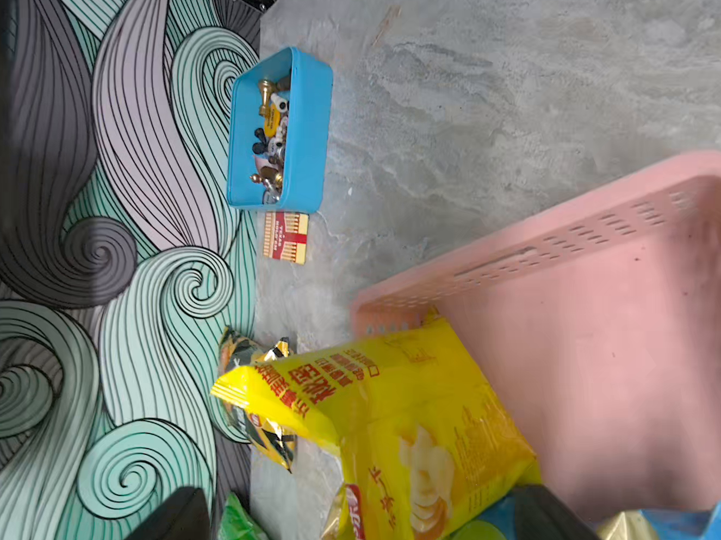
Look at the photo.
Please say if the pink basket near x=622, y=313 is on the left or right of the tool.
Right.
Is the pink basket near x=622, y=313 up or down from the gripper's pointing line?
Down.
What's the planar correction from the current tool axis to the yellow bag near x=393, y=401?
Right by 2.0cm, down by 6.7cm.
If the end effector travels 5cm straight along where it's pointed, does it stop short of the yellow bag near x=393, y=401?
Yep.
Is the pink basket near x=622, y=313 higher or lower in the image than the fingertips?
Higher.
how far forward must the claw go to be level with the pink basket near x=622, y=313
~15.5cm.
